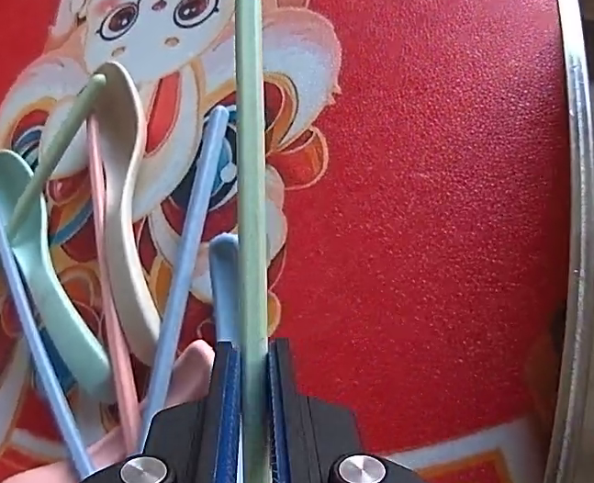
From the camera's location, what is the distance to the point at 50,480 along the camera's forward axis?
0.631ft

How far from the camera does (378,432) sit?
17.7cm

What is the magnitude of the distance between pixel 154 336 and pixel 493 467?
0.411 ft

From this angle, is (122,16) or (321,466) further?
(122,16)

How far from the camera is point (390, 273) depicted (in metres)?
0.196

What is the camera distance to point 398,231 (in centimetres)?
20.1

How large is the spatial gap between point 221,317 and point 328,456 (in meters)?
0.118

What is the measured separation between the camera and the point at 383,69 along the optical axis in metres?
0.229

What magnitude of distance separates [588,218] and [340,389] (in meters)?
0.097

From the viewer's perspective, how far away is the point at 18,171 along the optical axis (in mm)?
255

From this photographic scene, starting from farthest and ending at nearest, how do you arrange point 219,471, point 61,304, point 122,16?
point 122,16 > point 61,304 > point 219,471

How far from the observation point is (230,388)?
0.339 feet

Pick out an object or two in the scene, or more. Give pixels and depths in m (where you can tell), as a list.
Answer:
- long pale green plastic chopstick (250, 206)
- beige plastic spoon (128, 187): 0.226 m
- red printed tabletop (444, 95): 0.215 m
- light blue chopstick (192, 242): 0.213 m

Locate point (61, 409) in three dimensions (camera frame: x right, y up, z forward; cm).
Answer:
(-8.9, -6.5, 19.8)

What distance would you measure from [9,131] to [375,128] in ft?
0.707

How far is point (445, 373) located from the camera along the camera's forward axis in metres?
0.177

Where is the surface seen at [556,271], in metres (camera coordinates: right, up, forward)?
(0.087, -0.010, 0.177)

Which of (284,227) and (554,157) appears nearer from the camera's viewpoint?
(554,157)
